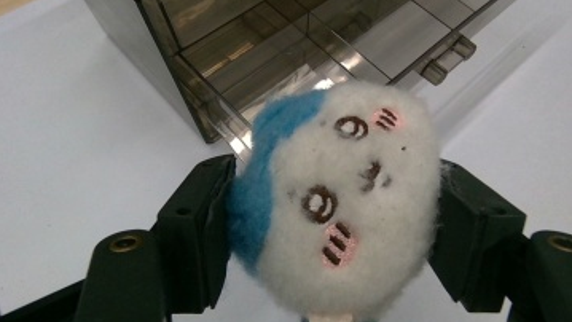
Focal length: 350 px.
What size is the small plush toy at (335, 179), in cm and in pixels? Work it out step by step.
Real span ≈ 5.2 cm
Edges: (318, 316), (347, 84)
Span in pixels = sqrt((347 - 318)^2 + (316 - 84)^2) = 234 px
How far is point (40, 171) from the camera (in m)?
0.21
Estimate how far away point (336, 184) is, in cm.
6.9
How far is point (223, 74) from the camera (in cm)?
18.1
